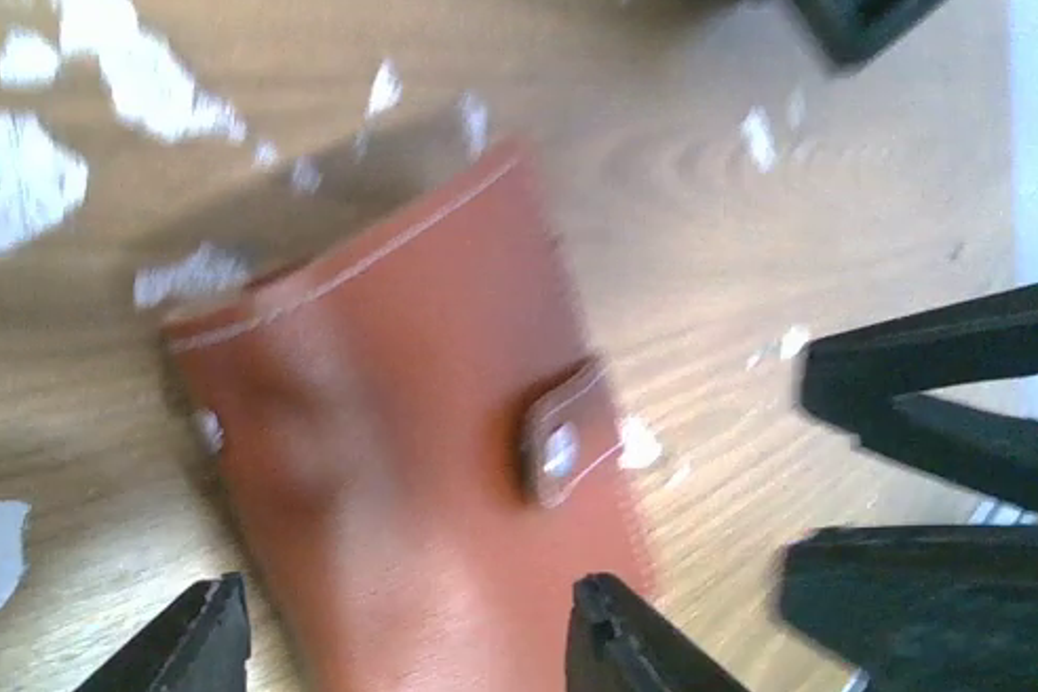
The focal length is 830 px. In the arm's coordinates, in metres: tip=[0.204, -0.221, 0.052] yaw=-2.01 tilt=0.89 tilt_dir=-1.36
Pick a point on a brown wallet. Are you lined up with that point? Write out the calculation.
Brown wallet: pixel (410, 420)
Where the gripper would land, going straight down: (246, 582)
Gap right in the image ≈ 0.022 m
Gap up in the image ≈ 0.023 m
Image right, in the arm's axes = (cos(yaw), sin(yaw)) = (cos(-2.01), sin(-2.01)) = (-0.425, -0.905)
Image up, in the arm's axes = (-sin(yaw), cos(yaw)) = (0.905, -0.425)
Move = gap right × image right + gap up × image up = 0.022 × (-0.425, -0.905) + 0.023 × (0.905, -0.425) = (0.011, -0.030) m
New position = tip + move = (0.204, -0.221) + (0.011, -0.030) = (0.215, -0.251) m
Distance to move = √(0.011² + (-0.030)²) = 0.032 m
Lined up (within 0.02 m)? 0.032 ≥ 0.02, so no
